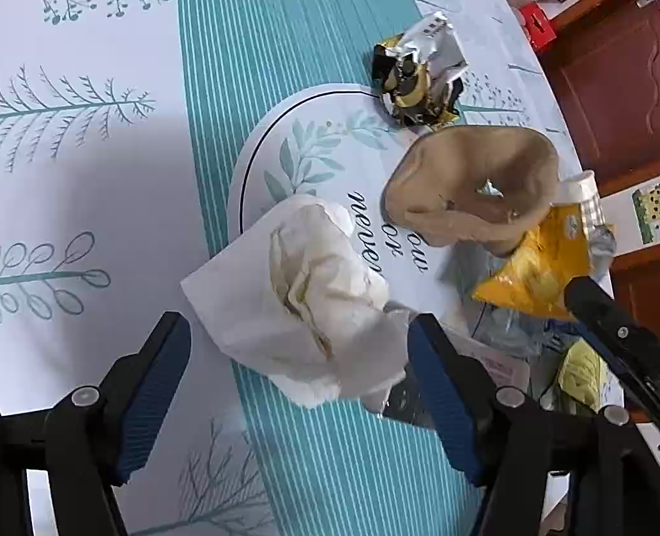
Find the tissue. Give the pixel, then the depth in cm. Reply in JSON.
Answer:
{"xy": [311, 296], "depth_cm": 12.9}

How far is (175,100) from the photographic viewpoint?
183mm

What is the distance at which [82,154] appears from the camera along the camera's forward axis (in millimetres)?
156

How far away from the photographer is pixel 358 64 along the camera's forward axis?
25.4 cm

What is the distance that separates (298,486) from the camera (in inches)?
7.24

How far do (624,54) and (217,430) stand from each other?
2266 mm

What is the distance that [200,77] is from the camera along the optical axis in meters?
0.192

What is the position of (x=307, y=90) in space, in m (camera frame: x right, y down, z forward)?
(-0.013, -0.109, 0.227)

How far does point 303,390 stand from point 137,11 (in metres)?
0.225

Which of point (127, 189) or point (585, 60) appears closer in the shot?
point (127, 189)

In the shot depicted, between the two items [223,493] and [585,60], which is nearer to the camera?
[223,493]

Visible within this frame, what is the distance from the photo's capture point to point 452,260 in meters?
0.264

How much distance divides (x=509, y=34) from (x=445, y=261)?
0.370m

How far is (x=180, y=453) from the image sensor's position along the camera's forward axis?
15.9 cm

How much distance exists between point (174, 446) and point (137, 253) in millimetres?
91

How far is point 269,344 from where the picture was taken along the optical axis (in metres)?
0.144

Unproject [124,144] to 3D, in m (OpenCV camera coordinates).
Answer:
(-0.100, -0.058, 0.167)

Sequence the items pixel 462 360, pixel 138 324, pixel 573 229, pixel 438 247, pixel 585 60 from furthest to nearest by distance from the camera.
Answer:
pixel 585 60 → pixel 438 247 → pixel 573 229 → pixel 138 324 → pixel 462 360
